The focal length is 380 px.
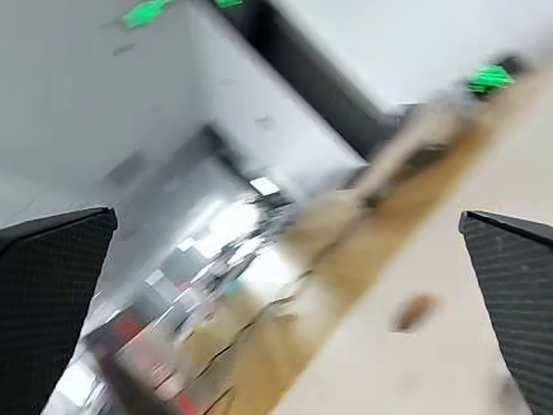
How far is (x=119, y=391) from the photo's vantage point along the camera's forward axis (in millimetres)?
604

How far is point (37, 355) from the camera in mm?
67

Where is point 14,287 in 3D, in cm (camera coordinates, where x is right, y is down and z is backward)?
(-4.1, 1.3, -6.3)

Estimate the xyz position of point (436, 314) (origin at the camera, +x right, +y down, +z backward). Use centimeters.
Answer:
(13.3, 8.8, -31.1)

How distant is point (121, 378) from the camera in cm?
62.2

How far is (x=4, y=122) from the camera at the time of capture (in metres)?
2.343

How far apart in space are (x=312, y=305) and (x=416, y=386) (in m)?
0.349

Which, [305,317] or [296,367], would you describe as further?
[305,317]

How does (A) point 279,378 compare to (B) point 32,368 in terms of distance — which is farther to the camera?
(A) point 279,378

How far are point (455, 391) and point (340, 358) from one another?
0.170 metres

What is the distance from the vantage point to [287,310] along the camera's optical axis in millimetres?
712

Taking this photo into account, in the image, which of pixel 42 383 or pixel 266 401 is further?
pixel 266 401

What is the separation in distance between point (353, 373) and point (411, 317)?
7.4 cm

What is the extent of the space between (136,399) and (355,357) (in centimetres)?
42.2

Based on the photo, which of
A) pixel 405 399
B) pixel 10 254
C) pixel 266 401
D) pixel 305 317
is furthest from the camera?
pixel 305 317

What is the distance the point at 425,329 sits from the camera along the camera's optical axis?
310 mm

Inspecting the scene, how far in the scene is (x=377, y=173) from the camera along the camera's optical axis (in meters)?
0.694

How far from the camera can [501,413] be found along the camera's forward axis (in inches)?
7.75

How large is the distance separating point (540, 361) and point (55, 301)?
3.40 inches

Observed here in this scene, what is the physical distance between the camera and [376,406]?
0.289 metres

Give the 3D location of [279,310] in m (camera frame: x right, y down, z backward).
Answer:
(0.007, 0.204, -0.767)

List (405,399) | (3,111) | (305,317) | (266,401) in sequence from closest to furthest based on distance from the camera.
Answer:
1. (405,399)
2. (266,401)
3. (305,317)
4. (3,111)

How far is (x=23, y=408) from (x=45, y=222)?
0.103ft
